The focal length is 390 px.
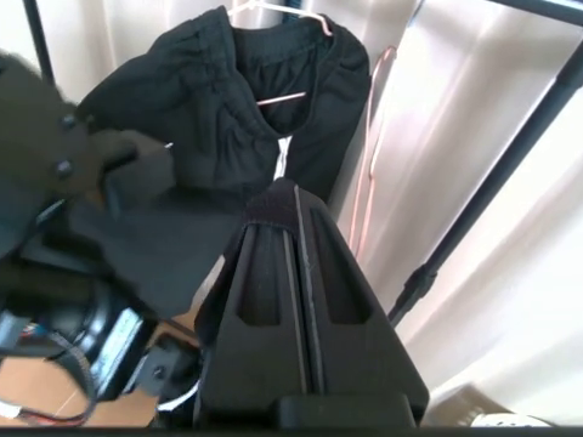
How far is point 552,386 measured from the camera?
93.0 cm

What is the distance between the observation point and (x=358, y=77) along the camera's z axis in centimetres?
59.6

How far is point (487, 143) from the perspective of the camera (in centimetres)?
65.0

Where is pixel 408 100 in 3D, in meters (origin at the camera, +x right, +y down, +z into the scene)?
(0.187, -0.191, 0.657)

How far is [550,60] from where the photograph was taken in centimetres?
54.4

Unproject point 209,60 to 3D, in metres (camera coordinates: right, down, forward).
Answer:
(-0.096, -0.186, 0.459)

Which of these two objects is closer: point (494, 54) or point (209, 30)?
point (209, 30)

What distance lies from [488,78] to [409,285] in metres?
0.337

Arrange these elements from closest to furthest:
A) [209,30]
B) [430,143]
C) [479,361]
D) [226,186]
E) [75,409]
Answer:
[209,30] < [226,186] < [430,143] < [479,361] < [75,409]

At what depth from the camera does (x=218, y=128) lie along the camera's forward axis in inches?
19.68

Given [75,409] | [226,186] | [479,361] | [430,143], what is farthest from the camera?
[75,409]

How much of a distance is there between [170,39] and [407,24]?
0.331 metres

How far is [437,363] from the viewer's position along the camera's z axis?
1.055 meters

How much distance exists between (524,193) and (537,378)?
0.490 meters

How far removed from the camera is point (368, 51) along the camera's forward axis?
63.8 centimetres

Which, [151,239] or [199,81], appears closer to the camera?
[199,81]

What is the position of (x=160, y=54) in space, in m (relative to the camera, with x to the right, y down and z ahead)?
(-0.146, -0.184, 0.434)

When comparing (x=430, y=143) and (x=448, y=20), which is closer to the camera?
(x=448, y=20)

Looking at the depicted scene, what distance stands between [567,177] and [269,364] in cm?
76.6

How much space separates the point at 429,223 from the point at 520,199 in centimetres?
15.7

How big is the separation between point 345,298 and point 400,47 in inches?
22.63

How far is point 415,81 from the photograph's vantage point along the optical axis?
0.634 meters

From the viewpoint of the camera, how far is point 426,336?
107.0cm
